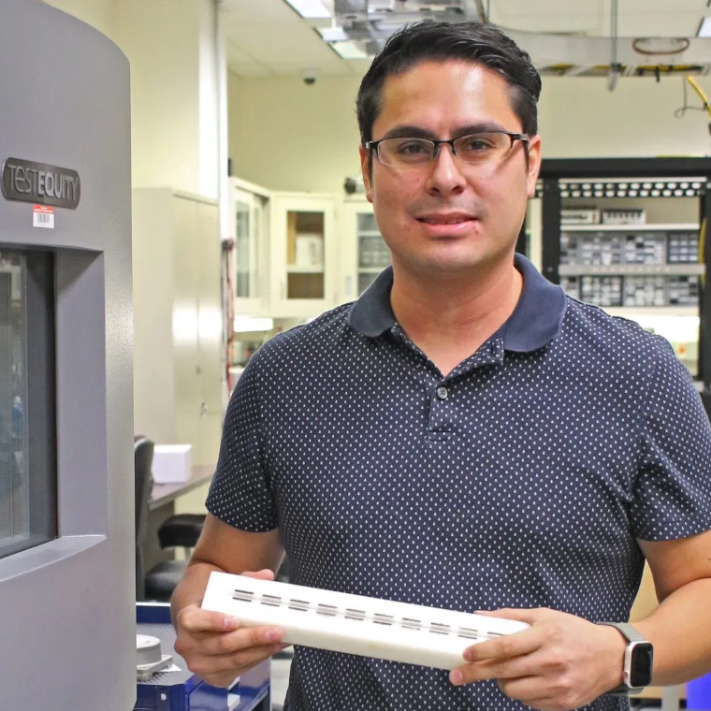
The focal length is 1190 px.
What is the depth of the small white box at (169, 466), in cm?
459.4
